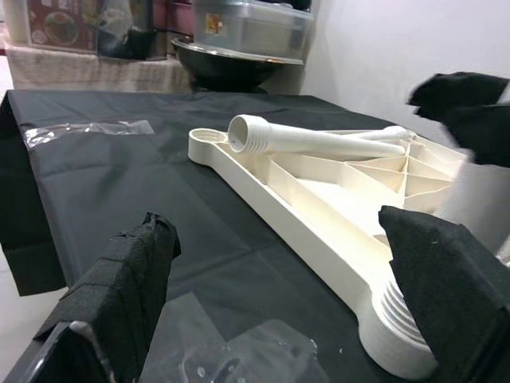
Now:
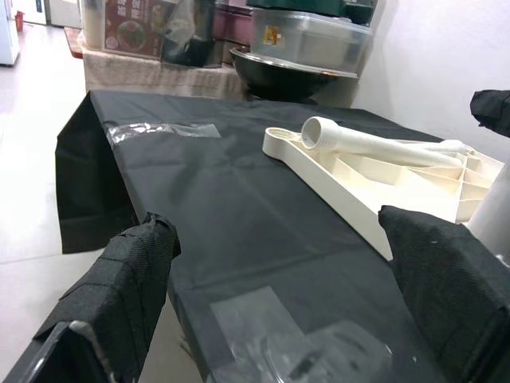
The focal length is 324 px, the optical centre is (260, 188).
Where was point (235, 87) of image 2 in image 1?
[182, 79]
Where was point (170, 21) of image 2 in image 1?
[104, 11]
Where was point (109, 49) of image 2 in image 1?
[37, 44]
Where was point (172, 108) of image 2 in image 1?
[104, 105]
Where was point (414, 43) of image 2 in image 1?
[355, 27]
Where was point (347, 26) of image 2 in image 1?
[289, 12]
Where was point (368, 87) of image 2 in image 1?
[315, 73]
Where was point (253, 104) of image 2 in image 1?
[196, 97]
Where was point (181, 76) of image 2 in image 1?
[122, 71]
